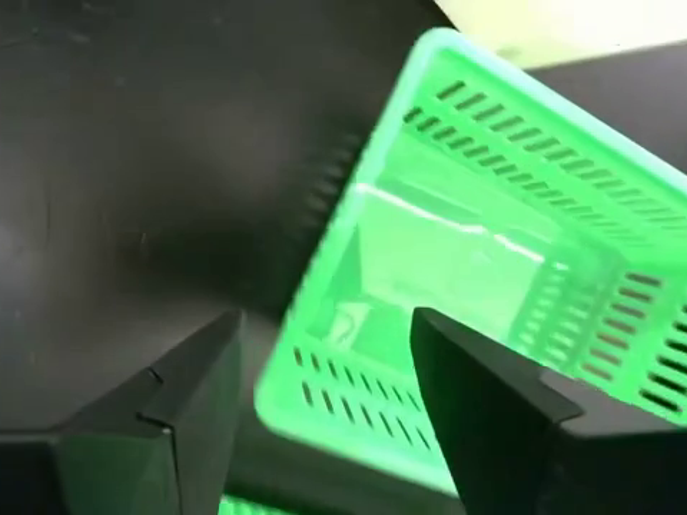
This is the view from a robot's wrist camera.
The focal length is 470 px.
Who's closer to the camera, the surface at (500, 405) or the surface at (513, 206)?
The surface at (500, 405)

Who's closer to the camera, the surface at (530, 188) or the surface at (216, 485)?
The surface at (216, 485)

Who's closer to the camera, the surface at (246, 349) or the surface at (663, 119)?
The surface at (246, 349)

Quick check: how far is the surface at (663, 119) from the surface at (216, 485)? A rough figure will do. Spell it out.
Twenty-three centimetres

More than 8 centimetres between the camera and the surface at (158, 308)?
Yep

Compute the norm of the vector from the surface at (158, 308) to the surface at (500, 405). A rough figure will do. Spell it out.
Thirteen centimetres

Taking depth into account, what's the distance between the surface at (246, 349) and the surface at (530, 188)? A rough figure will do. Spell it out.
Thirteen centimetres

